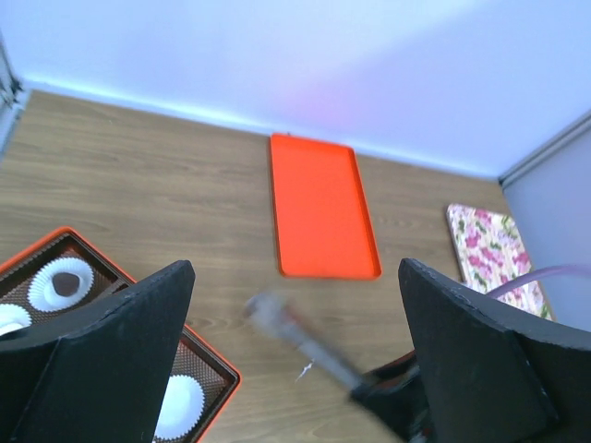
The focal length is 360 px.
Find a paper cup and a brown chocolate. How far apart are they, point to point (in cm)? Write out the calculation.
Paper cup: pixel (43, 299), depth: about 45.8 cm
Brown chocolate: pixel (66, 283), depth: about 47.8 cm
Gap across the image: about 2.4 cm
Depth gap = 47.8 - 45.8 = 2.0 cm
Total distance = sqrt(gap across the image^2 + depth gap^2) = sqrt(2.4^2 + 2.0^2) = 3.1 cm
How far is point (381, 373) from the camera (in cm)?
40.7
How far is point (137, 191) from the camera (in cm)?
60.0
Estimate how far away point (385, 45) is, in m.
0.63
